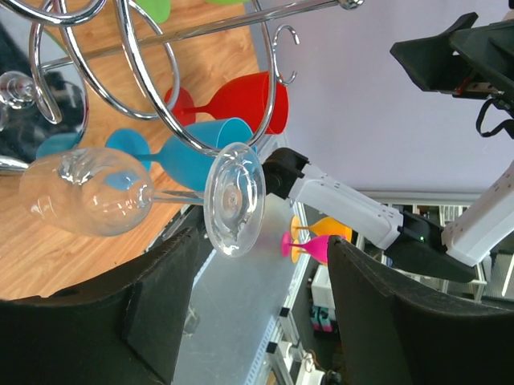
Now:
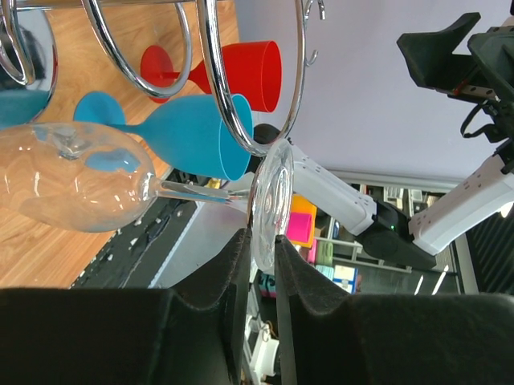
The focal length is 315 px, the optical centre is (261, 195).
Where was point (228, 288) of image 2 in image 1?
on the gripper
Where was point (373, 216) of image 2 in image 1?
[399, 228]
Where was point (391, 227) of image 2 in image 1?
[420, 238]
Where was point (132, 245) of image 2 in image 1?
hidden
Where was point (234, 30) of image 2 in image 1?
[254, 66]
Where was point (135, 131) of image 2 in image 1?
[155, 158]
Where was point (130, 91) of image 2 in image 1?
[154, 127]
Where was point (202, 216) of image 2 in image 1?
hidden
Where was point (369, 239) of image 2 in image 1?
[396, 252]
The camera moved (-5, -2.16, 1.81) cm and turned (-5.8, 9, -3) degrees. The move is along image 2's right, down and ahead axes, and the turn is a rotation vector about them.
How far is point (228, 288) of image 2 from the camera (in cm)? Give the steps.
In image 1: it moves with the camera, so can't triangulate
Estimated depth ~ 7.8 cm
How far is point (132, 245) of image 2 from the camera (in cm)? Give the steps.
In image 1: hidden, so can't triangulate
Estimated depth ~ 42.2 cm
